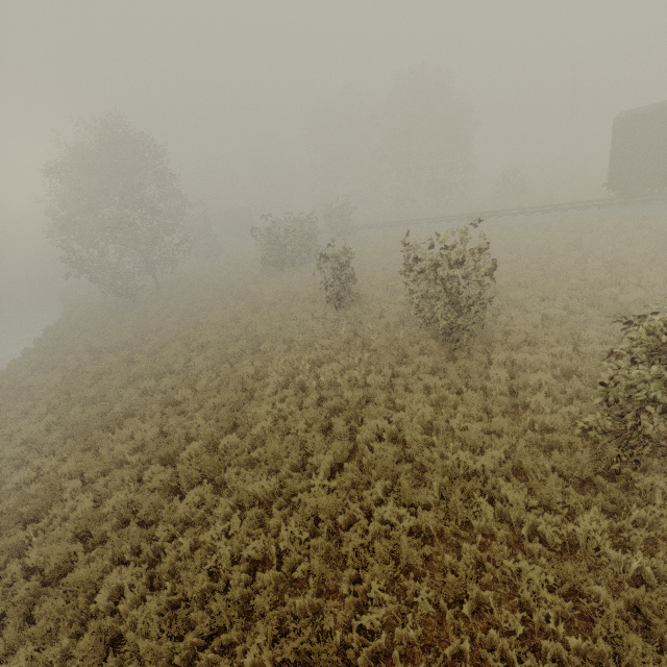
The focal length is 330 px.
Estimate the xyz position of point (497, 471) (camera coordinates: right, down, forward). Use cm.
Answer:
(326, 275, 663)

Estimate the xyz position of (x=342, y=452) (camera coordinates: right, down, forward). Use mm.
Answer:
(213, 2862, 8000)

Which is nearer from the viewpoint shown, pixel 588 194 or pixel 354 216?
pixel 588 194

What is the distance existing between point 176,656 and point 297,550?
2228mm

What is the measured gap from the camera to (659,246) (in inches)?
566

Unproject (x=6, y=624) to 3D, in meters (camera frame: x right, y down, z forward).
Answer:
(-6.03, 5.37, 6.15)

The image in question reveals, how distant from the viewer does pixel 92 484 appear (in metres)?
9.62

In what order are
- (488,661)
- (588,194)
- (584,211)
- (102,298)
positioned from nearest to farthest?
(488,661) → (584,211) → (588,194) → (102,298)

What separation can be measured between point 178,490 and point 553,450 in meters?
8.91

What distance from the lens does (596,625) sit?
4297mm

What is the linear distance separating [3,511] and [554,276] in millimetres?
20494

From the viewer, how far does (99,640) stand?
5.47 meters

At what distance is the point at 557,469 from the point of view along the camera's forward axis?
6.46 meters

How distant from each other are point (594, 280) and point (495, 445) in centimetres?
991

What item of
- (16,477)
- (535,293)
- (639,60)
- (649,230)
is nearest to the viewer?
(16,477)

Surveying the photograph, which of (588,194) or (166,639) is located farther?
(588,194)

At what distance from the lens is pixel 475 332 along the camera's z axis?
460 inches

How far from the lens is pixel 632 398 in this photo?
554 cm

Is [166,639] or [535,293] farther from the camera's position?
[535,293]

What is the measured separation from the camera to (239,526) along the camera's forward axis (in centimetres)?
690
